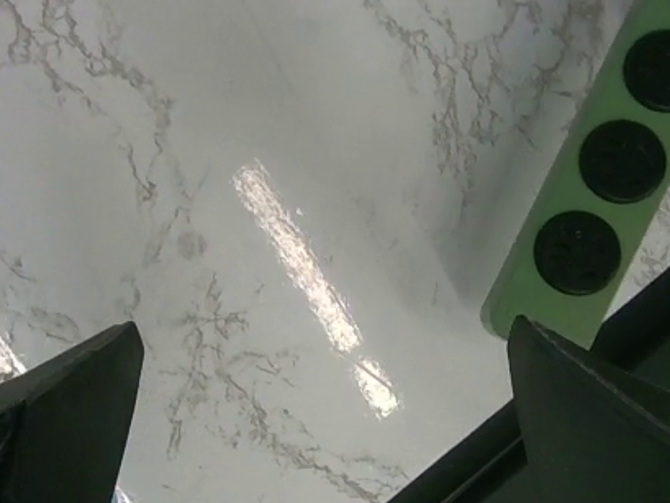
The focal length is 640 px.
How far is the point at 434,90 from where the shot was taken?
33.0cm

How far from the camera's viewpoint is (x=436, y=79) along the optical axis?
12.96 inches

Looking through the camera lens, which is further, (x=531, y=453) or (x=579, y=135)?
(x=579, y=135)

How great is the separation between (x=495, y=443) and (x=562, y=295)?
12.5 centimetres

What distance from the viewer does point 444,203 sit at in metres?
0.336

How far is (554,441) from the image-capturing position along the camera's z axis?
0.392 ft

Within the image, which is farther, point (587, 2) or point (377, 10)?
point (587, 2)

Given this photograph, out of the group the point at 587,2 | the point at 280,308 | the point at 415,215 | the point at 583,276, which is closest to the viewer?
the point at 583,276

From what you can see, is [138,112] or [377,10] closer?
[138,112]

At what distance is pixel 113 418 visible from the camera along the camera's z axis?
12.9 centimetres

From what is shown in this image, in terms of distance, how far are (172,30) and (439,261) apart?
17.1 cm

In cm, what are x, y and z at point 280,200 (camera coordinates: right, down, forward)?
(-2.6, -2.4, 30.4)

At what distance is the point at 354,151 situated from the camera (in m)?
0.316

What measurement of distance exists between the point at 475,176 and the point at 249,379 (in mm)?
157

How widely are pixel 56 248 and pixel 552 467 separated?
22.1 centimetres

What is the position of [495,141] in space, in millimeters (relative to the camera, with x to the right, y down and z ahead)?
(86, -59, 344)

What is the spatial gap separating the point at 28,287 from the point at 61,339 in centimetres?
2.6

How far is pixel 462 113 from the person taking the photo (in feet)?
1.103

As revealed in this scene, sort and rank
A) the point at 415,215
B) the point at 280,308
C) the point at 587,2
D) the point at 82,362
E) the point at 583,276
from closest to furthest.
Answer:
1. the point at 82,362
2. the point at 583,276
3. the point at 280,308
4. the point at 415,215
5. the point at 587,2

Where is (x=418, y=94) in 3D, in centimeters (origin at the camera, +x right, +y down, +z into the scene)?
(4.2, -8.0, 32.6)

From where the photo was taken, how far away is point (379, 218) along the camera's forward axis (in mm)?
323

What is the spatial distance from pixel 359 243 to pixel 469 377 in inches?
3.88

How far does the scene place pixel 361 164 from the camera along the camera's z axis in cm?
31.7
